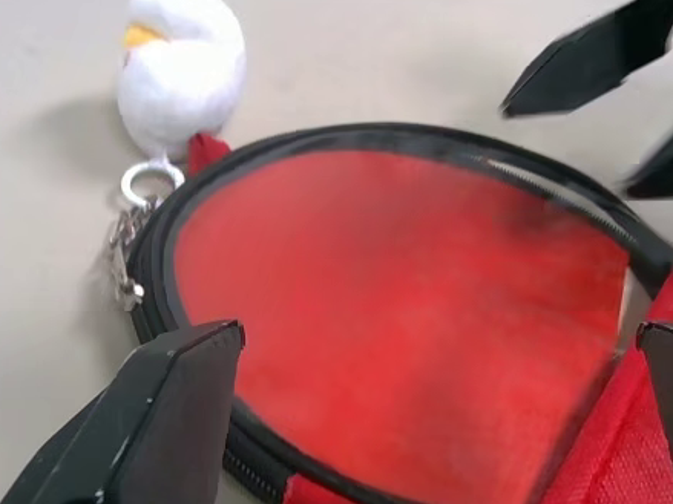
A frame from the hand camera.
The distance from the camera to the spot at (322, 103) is 11.5 in.
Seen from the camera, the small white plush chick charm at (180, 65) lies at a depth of 8.4 in.
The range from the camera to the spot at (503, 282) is 8.0 in.
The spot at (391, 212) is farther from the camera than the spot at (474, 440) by 2.7 in.
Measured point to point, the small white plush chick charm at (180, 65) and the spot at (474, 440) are 6.1 in apart.
